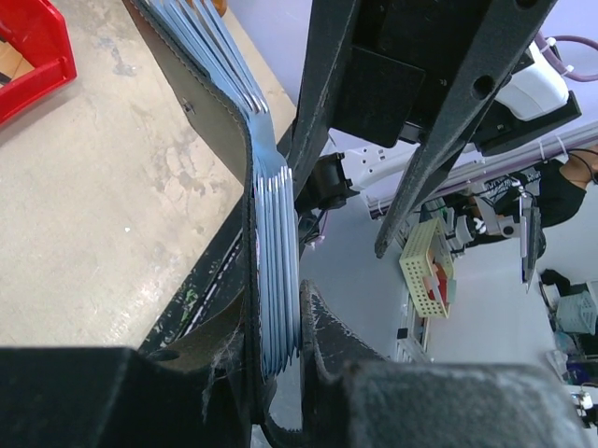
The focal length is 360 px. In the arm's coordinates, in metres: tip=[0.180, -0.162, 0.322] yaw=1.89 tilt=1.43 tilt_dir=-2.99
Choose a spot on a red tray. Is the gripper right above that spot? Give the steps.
Red tray: pixel (32, 25)
Going straight down, the gripper lands at: (28, 367)
Error right in the image ≈ -0.116 m
Error up in the image ≈ 0.306 m
Image right, in the arm's axes = (cos(yaw), sin(yaw)) = (cos(1.89), sin(1.89)) = (-0.314, 0.949)
Image up, in the arm's axes = (-sin(yaw), cos(yaw)) = (-0.949, -0.314)
Move = error right · image right + error up · image up = -0.116 · (-0.314, 0.949) + 0.306 · (-0.949, -0.314) = (-0.254, -0.206) m
Goal = tip + move = (0.180, -0.162) + (-0.254, -0.206) = (-0.074, -0.368) m
Distance to move = √((-0.254)² + (-0.206)²) = 0.327 m
Lined up (within 0.02 m)? 0.327 ≥ 0.02, so no
